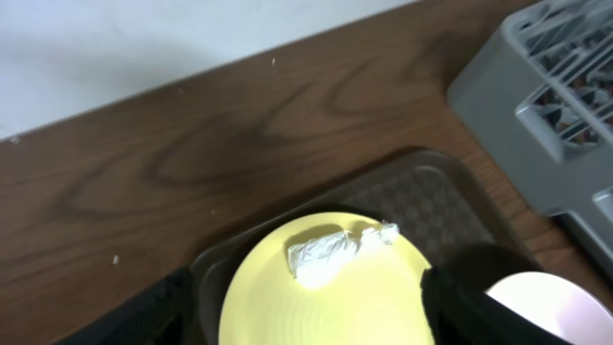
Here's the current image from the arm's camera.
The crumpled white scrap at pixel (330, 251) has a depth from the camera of 264 millimetres.
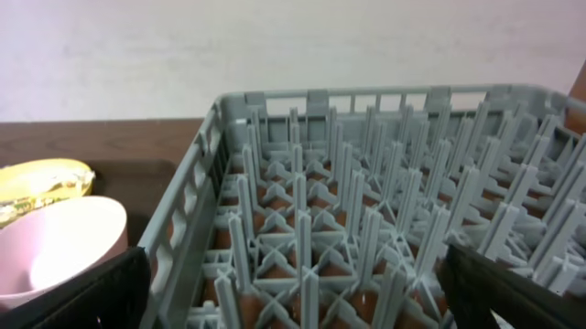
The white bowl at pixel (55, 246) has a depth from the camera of 308 millimetres.
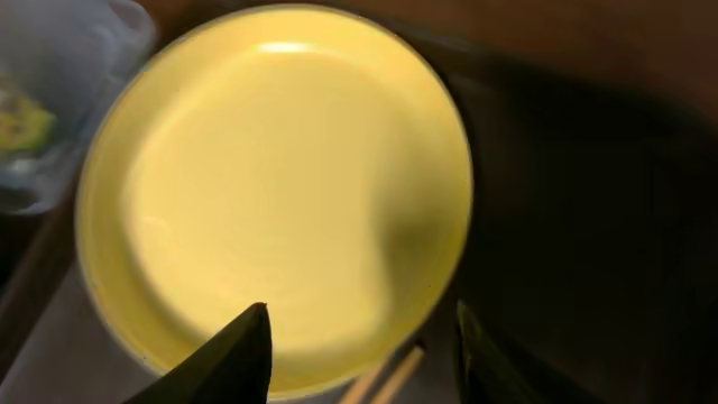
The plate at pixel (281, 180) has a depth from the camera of 184 millimetres.
